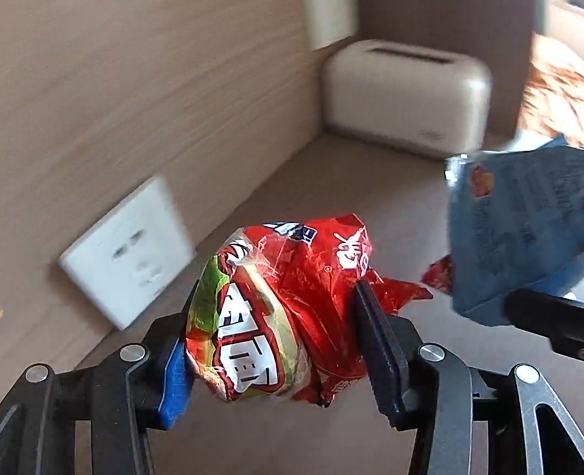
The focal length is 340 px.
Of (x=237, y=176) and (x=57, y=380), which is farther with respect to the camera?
(x=237, y=176)

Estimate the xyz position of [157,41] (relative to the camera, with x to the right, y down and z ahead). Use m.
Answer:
(-0.085, -0.124, 0.176)

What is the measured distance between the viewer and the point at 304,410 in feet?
0.607

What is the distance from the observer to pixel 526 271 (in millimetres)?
109

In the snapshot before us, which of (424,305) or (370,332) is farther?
(424,305)

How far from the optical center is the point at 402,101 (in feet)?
1.010

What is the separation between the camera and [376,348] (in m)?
0.087

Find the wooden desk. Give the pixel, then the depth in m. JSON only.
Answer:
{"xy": [278, 473], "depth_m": 0.159}

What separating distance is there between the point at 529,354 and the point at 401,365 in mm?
182

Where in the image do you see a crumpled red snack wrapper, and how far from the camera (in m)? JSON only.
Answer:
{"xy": [283, 309], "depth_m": 0.096}

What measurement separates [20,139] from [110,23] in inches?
3.31

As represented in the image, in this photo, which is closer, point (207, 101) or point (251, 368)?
point (251, 368)

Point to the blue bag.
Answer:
(524, 227)

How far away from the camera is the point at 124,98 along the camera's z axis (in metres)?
0.176

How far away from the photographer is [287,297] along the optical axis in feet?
0.327

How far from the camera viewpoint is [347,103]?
0.347 metres

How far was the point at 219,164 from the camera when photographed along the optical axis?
27.1cm

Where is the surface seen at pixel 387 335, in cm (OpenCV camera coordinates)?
(2.6, 2.7, 8.6)

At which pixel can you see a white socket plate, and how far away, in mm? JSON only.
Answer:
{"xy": [130, 248], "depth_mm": 214}

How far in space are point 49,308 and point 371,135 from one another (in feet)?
1.145

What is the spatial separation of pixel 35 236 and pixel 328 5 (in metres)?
0.347
